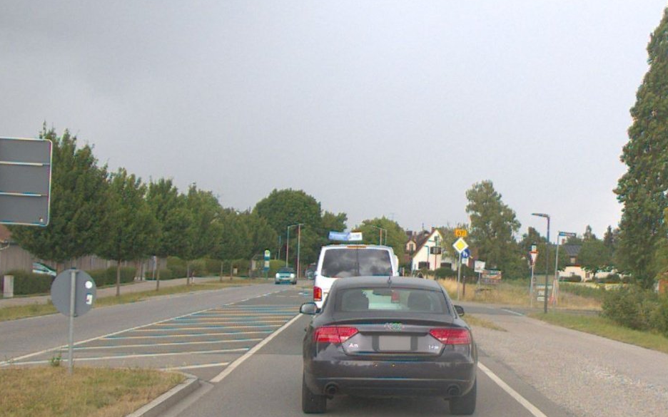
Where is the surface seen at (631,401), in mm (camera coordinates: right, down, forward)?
(3646, 2253, 13851)

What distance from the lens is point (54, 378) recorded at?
48.2 ft

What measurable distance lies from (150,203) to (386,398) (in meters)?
65.7

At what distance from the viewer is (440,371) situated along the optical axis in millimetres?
10959

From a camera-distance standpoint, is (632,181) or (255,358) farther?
(632,181)

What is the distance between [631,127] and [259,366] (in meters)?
45.3

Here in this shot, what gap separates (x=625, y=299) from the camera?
4334 cm

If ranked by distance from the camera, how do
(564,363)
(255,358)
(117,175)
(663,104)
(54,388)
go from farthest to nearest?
(117,175) → (663,104) → (564,363) → (255,358) → (54,388)

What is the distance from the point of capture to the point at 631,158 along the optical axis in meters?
60.2

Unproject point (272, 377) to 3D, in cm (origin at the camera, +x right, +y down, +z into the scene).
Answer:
(-84, 220, 1574)

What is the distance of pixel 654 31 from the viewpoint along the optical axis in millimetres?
59398

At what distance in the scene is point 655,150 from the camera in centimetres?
5872

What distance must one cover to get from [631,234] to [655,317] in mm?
21521

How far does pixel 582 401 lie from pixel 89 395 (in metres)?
5.76

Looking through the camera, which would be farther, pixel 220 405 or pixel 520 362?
pixel 520 362

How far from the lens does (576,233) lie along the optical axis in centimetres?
4895

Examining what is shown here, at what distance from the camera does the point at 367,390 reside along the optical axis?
10.9m

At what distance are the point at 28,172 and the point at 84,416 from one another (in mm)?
30597

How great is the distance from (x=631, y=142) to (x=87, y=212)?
27670 millimetres

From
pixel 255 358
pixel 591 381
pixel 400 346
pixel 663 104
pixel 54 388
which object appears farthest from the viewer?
pixel 663 104

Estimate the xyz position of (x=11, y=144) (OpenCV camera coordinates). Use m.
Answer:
(-11.04, -2.09, 40.33)

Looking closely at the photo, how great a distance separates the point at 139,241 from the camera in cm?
6383

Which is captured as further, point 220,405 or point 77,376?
point 77,376
